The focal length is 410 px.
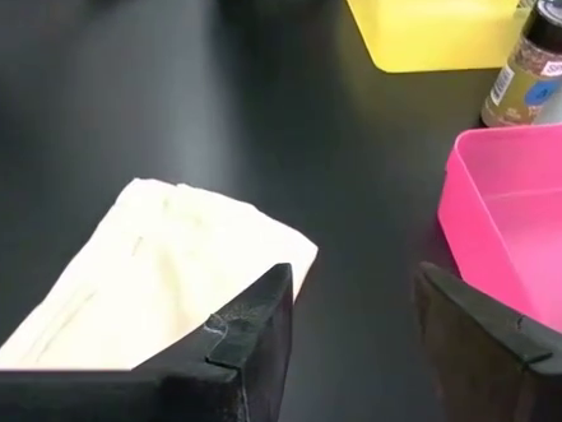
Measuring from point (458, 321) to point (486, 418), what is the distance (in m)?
0.017

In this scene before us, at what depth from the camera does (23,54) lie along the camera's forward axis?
40.7 cm

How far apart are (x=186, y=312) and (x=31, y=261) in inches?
4.33

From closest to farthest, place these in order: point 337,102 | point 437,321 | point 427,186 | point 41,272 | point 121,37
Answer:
point 437,321 → point 41,272 → point 427,186 → point 337,102 → point 121,37

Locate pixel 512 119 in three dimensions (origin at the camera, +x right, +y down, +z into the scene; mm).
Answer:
(196, -78, 332)

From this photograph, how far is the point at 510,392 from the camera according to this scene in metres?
0.058

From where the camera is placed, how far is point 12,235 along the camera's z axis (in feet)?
0.954

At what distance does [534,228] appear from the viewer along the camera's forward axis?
29.3 centimetres

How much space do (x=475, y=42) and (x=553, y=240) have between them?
0.659 feet

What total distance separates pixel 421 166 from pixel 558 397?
299 mm

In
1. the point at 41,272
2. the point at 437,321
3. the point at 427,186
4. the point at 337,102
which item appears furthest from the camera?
the point at 337,102

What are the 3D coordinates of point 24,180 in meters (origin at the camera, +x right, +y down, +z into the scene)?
(-0.185, -0.022, 0.319)

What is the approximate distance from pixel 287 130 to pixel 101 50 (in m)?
0.206

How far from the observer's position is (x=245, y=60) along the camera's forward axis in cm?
40.7

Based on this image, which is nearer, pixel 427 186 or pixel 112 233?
pixel 112 233

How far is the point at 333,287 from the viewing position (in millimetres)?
268

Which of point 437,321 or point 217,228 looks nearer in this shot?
point 437,321

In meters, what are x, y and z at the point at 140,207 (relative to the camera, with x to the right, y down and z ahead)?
(-0.094, -0.003, 0.292)

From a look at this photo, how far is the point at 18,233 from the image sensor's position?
0.292 m

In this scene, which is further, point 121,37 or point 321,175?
point 121,37

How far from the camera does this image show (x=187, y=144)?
34.0 cm

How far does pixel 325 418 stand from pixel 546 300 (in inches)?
6.61

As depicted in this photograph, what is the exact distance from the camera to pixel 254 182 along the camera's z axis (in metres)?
0.318
